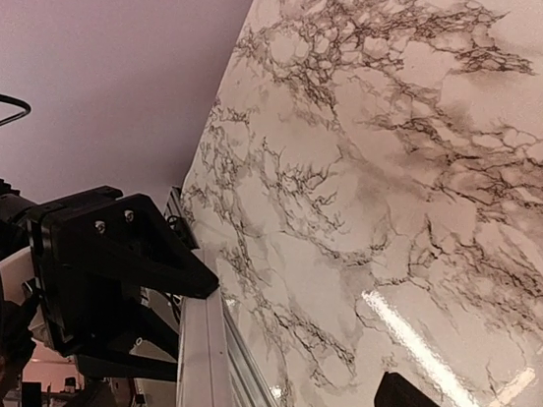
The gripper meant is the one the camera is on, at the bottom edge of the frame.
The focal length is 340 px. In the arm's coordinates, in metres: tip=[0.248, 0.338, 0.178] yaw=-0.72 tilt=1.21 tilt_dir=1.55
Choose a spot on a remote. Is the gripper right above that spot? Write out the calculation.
Remote: pixel (202, 389)
Going straight down, the gripper lands at: (247, 399)
Offset right in the image ≈ -0.010 m
Offset up in the image ≈ 0.002 m
Image right, in the arm's axes = (cos(yaw), sin(yaw)) = (cos(-0.72), sin(-0.72)) = (0.752, -0.659)
Image up, in the arm's axes = (-sin(yaw), cos(yaw)) = (0.659, 0.752)
Move = offset right × image right + offset up × image up = -0.010 × (0.752, -0.659) + 0.002 × (0.659, 0.752) = (-0.006, 0.008) m
New position = tip + move = (0.248, 0.338) + (-0.006, 0.008) = (0.242, 0.346) m
Distance to move = √((-0.006)² + 0.008²) = 0.010 m
Lined up (within 0.02 m)? 0.010 < 0.02, so yes
